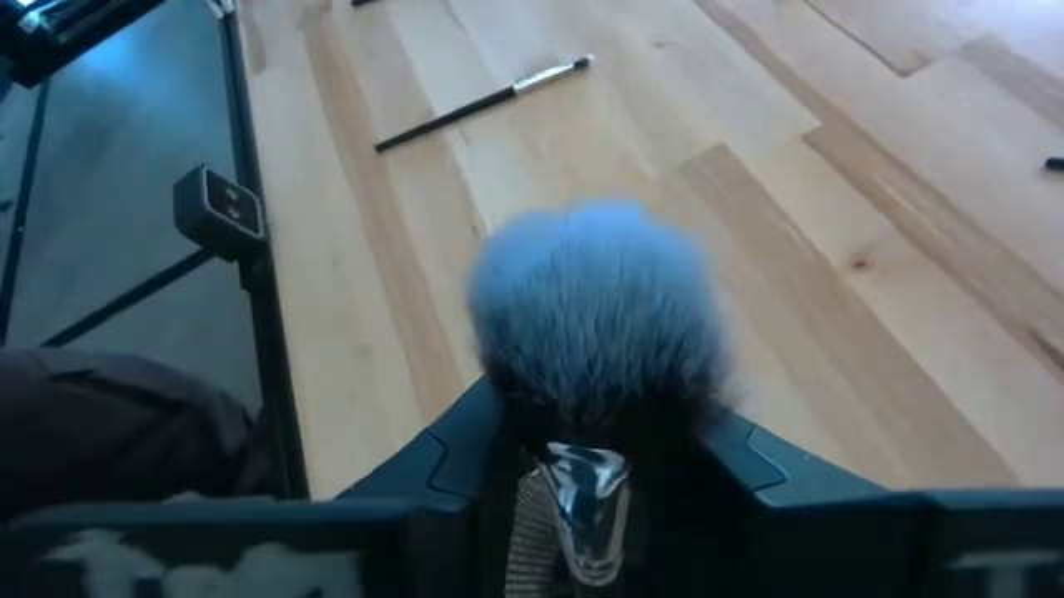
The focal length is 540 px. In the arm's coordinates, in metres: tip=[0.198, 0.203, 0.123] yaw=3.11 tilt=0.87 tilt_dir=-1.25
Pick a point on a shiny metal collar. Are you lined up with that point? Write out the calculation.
Shiny metal collar: at (566, 482)
Where the gripper would land, going straight down: (580, 387)
Offset right in the image ≈ 0.005 m (as if seen from straight overhead; perspective puts the point's pixel left of the landing spot)
Offset up in the image ≈ -0.022 m
Image right, in the arm's axes = (cos(yaw), sin(yaw)) = (cos(3.11), sin(3.11)) = (-1.000, 0.032)
Image up, in the arm's axes = (-sin(yaw), cos(yaw)) = (-0.032, -1.000)
Move = offset right × image right + offset up × image up = 0.005 × (-1.000, 0.032) + (-0.022) × (-0.032, -1.000) = (-0.004, 0.022) m
New position = tip + move = (0.198, 0.203) + (-0.004, 0.022) = (0.194, 0.225) m
Distance to move = √((-0.004)² + 0.022²) = 0.022 m
Lined up (within 0.02 m)? 0.022 ≥ 0.02, so no
